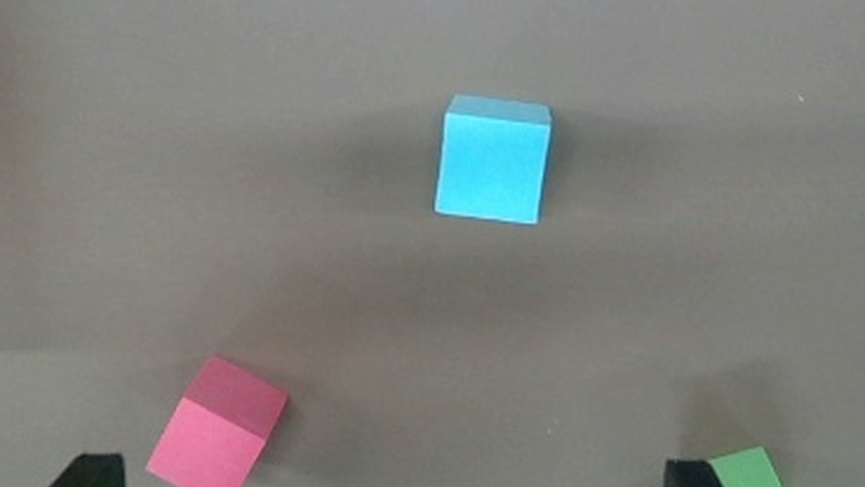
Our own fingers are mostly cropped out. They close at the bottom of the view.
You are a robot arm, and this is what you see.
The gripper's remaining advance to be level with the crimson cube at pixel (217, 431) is 38.1 centimetres.
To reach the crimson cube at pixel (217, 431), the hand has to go left.
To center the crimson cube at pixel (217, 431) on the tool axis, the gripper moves 13.7 centimetres left and 15.4 centimetres down.
